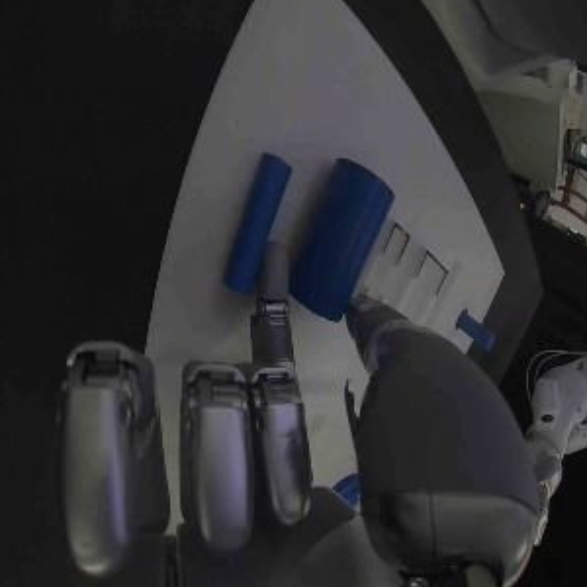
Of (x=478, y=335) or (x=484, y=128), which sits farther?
(x=478, y=335)

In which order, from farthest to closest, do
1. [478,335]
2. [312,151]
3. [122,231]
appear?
[478,335] → [312,151] → [122,231]

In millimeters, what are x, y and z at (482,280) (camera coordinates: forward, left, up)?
(266, -224, 18)

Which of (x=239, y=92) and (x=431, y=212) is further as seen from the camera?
(x=431, y=212)

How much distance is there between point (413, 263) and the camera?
170 mm

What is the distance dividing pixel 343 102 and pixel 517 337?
0.643 metres

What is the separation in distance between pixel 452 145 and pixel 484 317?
231 millimetres

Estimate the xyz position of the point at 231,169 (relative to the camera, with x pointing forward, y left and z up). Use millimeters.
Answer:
(115, 28, 45)

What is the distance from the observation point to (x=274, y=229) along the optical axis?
0.134 metres

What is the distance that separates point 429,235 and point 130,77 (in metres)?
0.206

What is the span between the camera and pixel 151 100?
0.303 feet

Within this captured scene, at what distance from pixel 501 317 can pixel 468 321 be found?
0.209 m

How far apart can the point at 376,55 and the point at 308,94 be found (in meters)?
0.049

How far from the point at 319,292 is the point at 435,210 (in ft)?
0.413

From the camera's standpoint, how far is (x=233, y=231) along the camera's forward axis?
125 mm

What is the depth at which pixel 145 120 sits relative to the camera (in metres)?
0.094

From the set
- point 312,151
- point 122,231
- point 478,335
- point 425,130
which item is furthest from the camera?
point 478,335

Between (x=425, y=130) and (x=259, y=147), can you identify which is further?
(x=425, y=130)

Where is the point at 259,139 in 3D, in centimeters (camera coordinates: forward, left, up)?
(11.5, 1.6, 5.7)

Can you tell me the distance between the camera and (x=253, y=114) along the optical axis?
11.0 cm

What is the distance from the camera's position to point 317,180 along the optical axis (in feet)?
0.443

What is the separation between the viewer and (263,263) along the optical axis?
0.396ft

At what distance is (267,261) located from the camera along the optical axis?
120 mm
